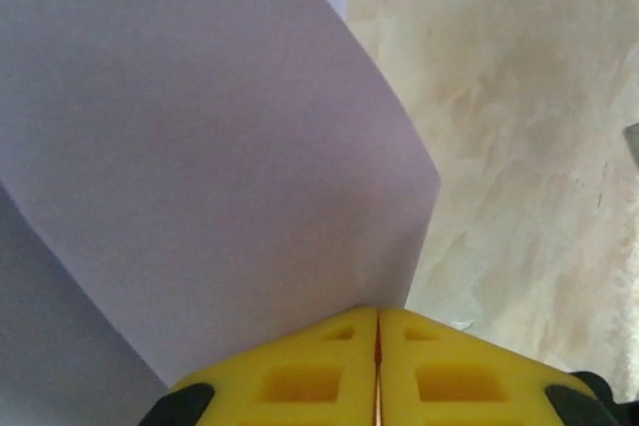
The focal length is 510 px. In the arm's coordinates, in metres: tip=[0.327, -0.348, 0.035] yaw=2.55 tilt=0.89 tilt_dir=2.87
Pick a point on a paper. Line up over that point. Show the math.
Paper: at (183, 118)
Going straight down, the gripper lands at: (314, 301)
Gap right in the picture ≈ -0.031 m
Gap up in the picture ≈ 0.042 m
Picture right, in the arm's axes = (cos(yaw), sin(yaw)) = (cos(2.55), sin(2.55)) = (-0.830, 0.558)
Picture up, in the arm's axes = (-sin(yaw), cos(yaw)) = (-0.558, -0.830)
Move = gap right · picture right + gap up · picture up = -0.031 · (-0.830, 0.558) + 0.042 · (-0.558, -0.830) = (0.002, -0.052) m
Target = tip + move = (0.327, -0.348) + (0.002, -0.052) = (0.329, -0.400) m
Length of the move = √(0.002² + (-0.052)²) = 0.052 m
Lined up before moving (within 0.02 m)? 0.052 ≥ 0.02, so no
